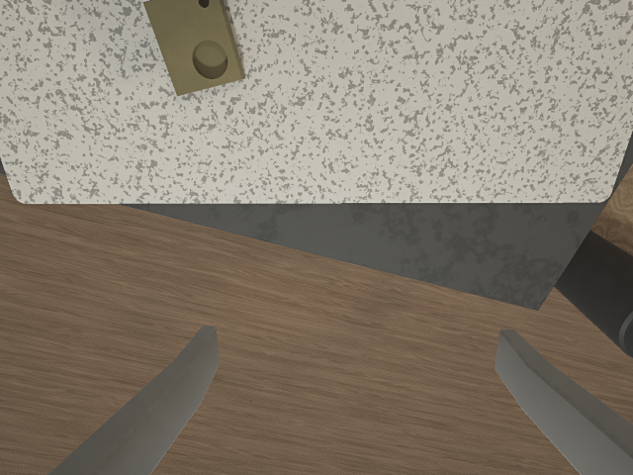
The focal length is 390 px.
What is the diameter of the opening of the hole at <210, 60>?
2.6 cm

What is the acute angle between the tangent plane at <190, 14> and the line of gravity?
90°

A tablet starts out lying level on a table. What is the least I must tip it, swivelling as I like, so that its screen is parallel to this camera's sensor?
25°

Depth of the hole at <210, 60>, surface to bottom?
1.0 cm

